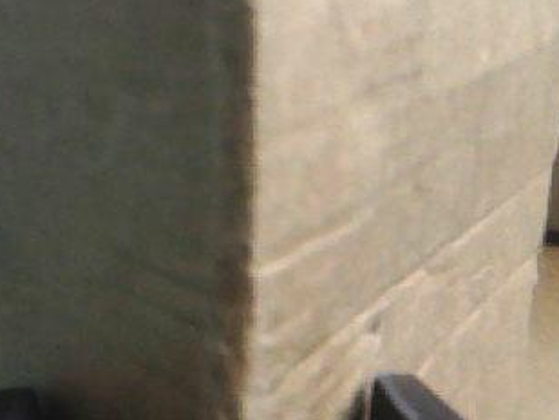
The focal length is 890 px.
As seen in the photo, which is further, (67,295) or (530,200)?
(530,200)

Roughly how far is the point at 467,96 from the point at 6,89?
0.217 feet

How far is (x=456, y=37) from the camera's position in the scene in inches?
4.82

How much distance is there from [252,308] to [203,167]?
1.5 cm

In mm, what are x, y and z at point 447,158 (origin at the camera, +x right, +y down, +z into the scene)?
(24, -7, 129)

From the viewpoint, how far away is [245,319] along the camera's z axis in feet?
0.292

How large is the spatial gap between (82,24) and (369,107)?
0.111 feet

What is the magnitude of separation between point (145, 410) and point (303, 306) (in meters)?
0.021

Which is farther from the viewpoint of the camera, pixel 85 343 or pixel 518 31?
pixel 518 31

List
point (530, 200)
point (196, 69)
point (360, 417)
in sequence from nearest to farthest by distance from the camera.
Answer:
point (196, 69)
point (360, 417)
point (530, 200)

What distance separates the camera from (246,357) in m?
0.091

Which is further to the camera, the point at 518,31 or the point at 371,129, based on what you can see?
the point at 518,31

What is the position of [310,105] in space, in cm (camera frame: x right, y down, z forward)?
(0.3, -1.0, 9.0)

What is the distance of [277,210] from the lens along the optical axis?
8.8cm

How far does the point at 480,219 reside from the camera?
150 mm

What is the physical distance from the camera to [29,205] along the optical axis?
10.3 centimetres

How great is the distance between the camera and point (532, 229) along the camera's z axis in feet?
0.599

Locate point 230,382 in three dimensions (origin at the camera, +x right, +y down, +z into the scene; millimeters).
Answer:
(-5, 18, 91)

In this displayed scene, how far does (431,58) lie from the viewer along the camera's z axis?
0.116 metres

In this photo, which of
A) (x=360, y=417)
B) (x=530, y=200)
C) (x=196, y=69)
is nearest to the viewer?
(x=196, y=69)

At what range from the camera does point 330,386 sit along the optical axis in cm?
10.9
